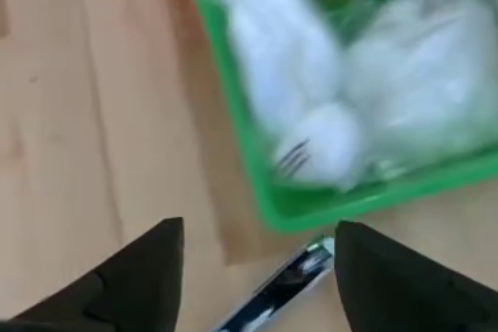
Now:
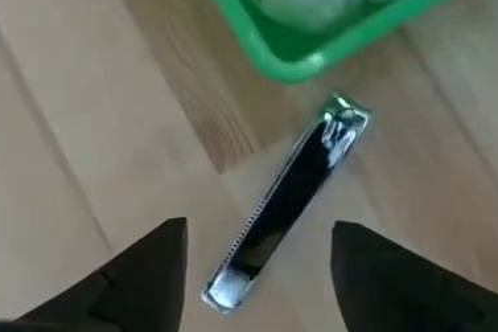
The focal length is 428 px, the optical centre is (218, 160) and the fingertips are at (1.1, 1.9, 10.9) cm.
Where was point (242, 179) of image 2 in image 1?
[242, 275]
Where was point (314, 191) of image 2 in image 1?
[289, 300]
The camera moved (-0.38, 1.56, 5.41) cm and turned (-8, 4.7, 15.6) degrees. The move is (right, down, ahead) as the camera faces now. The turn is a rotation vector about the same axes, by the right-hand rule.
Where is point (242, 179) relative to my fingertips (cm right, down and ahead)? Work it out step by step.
Same point in image 1: (242, 275)
Lens distortion: small
Without the rotation = (242, 275) rotated by (8, -4.7, -15.6) degrees = (228, 208)
Parallax in y = 208 - 179 = 29 px
Pixels from centre = 208 - 160 = 48 px
Depth = (focal length · move down - pixels from centre · move ahead) / parallax = (428 · 1.56 - 48 · 5.41) / 29 = (667.68 - 259.68) / 29 = 408 / 29 = 14.1 cm
Right of the camera = (x - centre x) · depth / focal length = (242 - 218) · 14.1 / 428 = 0.8 cm
Down from the camera = (y - centre y) · depth / focal length = (179 - 160) · 14.1 / 428 = 0.6 cm
Offset = (right, down, depth) - fingertips = (0.8, 0.6, 14.1) - (1.1, 1.9, 10.9) = (-0.3, -1.3, 3.2) cm
Is that point where the fingertips would close? no
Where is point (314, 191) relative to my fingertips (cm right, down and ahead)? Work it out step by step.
Same point in image 1: (289, 300)
Lens distortion: small
Without the rotation = (289, 300) rotated by (8, -4.7, -15.6) degrees = (278, 217)
Parallax in x = 278 - 314 = -36 px
Pixels from centre = 278 - 218 = 60 px
Depth = (focal length · move right - pixels from centre · move ahead) / parallax = (428 · (-0.38) - 60 · 5.41) / (-36) = (-162.64 - 324.6) / (-36) = -487.24 / (-36) = 13.5 cm
Right of the camera = (x - centre x) · depth / focal length = (314 - 218) · 13.5 / 428 = 3.0 cm
Down from the camera = (y - centre y) · depth / focal length = (191 - 160) · 13.5 / 428 = 1.0 cm
Offset = (right, down, depth) - fingertips = (3.0, 1.0, 13.5) - (1.1, 1.9, 10.9) = (1.9, -0.9, 2.6) cm
Is that point where the fingertips would close? no
